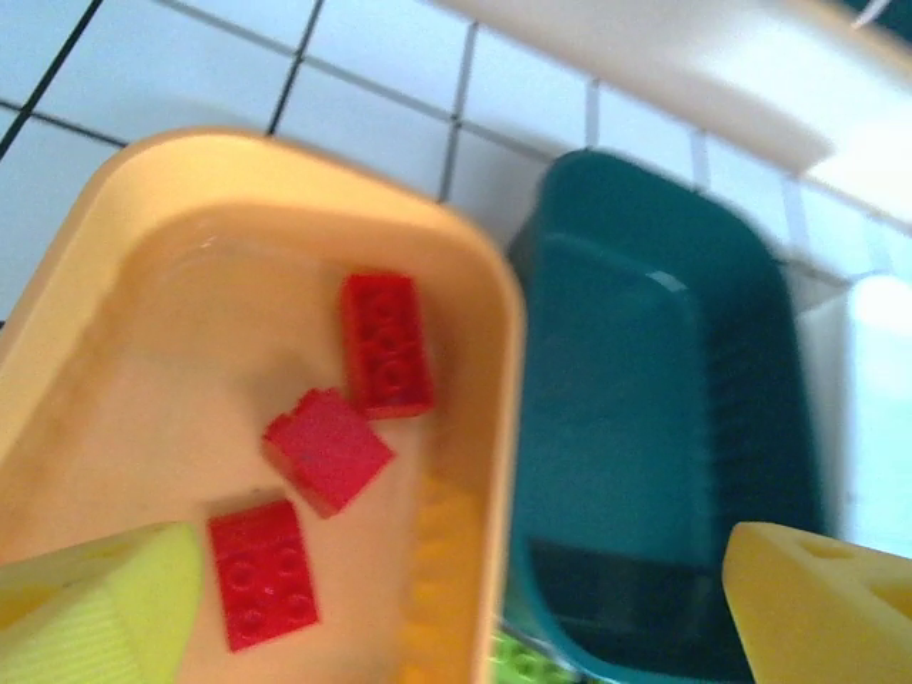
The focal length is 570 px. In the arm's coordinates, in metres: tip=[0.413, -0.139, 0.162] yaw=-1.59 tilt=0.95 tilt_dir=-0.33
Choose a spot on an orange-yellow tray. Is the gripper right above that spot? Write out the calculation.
Orange-yellow tray: at (492, 358)
Where the gripper would land: (314, 577)
Gap right in the image ≈ 0.058 m
Gap up in the image ≈ 0.085 m
Image right, in the arm's axes = (cos(yaw), sin(yaw)) = (cos(-1.59), sin(-1.59)) = (-0.019, -1.000)
Image up, in the arm's axes = (-sin(yaw), cos(yaw)) = (1.000, -0.019)
Move = gap right × image right + gap up × image up = 0.058 × (-0.019, -1.000) + 0.085 × (1.000, -0.019) = (0.084, -0.060) m
Goal = tip + move = (0.413, -0.139) + (0.084, -0.060) = (0.497, -0.199) m
Length of the move = √(0.084² + (-0.060)²) = 0.103 m
Lined up (within 0.02 m)? 0.103 ≥ 0.02, so no
